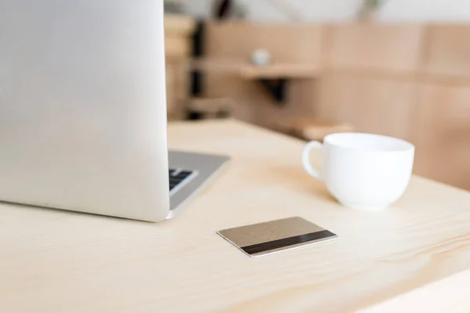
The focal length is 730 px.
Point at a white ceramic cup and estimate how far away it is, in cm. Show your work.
Pixel: (363, 168)
Edges: (302, 160), (410, 174)
Size in the image = √((410 − 302)² + (174 − 160)²) = 109 px
True size ≈ 10.1 cm
Depth = focal length × true size ÷ size in the image = 730 × 10.1 ÷ 109 = 67.6 cm
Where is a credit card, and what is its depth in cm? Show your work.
Pixel: (276, 235)
Edges: (218, 234), (334, 234)
Size in the image = 334 − 218 = 116 px
True size ≈ 10.2 cm
Depth = focal length × true size ÷ size in the image = 730 × 10.2 ÷ 116 = 64.2 cm
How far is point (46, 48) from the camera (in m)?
0.633
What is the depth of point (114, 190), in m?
0.646
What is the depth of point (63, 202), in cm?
66.0
